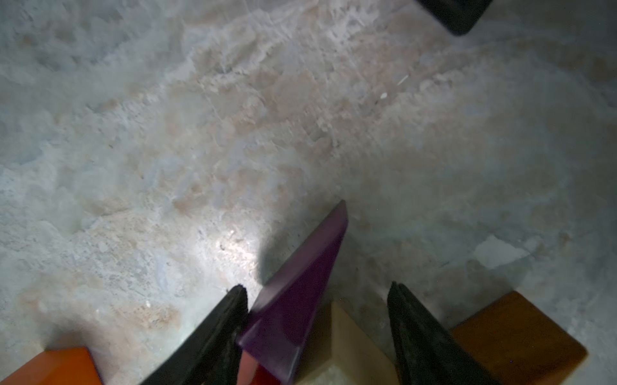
1. Find the depth of the brown block at pixel (514,333). In metres, please. A rough figure will do.
~0.09 metres
2. My fingers vs the brown block at pixel (514,333): how far apart, left to right, in metres? A rough figure will do.
0.08 metres to the right
3. Is the target, the beige block at pixel (350,343), left or right of where the fingers are?
Right
